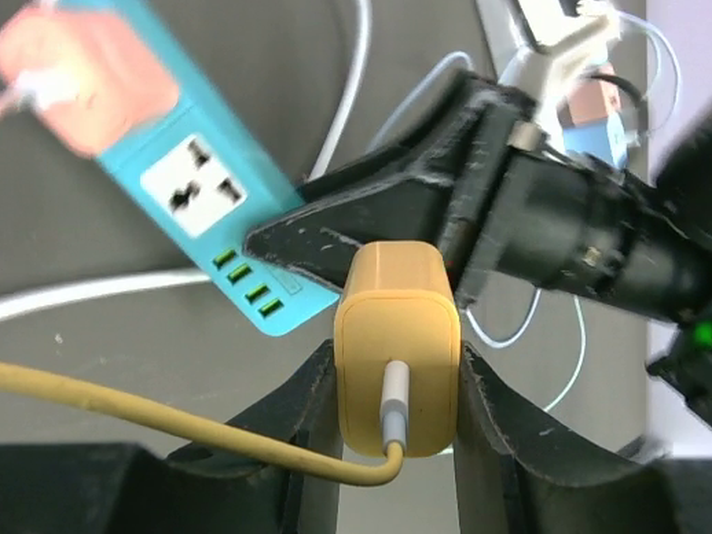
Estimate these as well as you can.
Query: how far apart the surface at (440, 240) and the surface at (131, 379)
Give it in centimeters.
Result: ~16.4 centimeters.
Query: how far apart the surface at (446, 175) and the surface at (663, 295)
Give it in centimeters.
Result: ~11.2 centimeters.
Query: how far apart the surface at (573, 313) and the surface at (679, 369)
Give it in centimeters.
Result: ~32.7 centimeters.
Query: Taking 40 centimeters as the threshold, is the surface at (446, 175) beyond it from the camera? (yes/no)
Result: No.
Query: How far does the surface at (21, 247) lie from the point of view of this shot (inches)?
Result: ~9.3 inches.
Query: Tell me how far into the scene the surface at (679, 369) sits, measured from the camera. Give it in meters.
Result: ~0.219 meters.
